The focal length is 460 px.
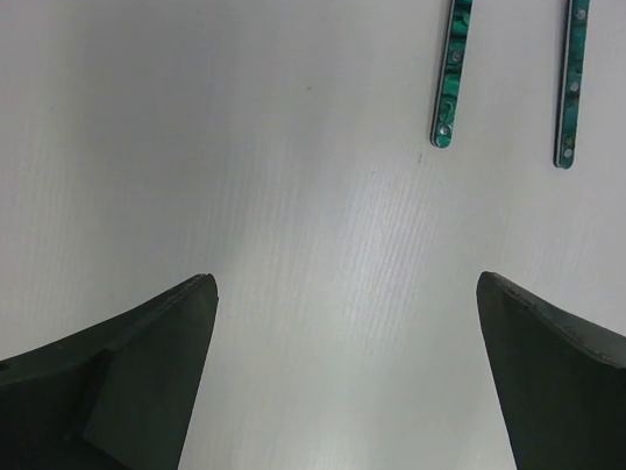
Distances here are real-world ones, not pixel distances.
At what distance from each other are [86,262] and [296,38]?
0.575 feet

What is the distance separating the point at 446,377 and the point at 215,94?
0.845ft

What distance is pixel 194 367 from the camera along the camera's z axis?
0.437ft

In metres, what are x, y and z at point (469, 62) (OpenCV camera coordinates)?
(0.102, -0.112, 0.287)

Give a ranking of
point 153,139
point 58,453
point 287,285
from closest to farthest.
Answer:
point 58,453 < point 153,139 < point 287,285

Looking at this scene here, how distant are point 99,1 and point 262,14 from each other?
83 millimetres

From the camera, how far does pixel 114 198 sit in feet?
0.856

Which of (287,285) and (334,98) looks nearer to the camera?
(334,98)

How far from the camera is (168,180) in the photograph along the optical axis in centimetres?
26.5

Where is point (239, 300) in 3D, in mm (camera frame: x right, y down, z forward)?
(-46, 41, 291)

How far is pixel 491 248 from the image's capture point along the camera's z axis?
323mm

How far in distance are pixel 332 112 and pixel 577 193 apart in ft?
0.658

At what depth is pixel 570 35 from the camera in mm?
291

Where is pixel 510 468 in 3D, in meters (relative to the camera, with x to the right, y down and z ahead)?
(0.169, 0.200, 0.379)

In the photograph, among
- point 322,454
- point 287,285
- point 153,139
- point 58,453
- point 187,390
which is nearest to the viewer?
point 58,453

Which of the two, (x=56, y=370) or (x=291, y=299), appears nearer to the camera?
(x=56, y=370)

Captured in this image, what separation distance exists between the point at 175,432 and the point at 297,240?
0.588 ft

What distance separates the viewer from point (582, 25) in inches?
11.42

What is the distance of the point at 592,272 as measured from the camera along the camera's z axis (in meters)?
0.350

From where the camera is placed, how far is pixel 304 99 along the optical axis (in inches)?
10.63

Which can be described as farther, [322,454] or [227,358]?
[322,454]

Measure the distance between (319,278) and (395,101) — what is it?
12.3 centimetres

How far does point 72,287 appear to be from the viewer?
26.7 centimetres
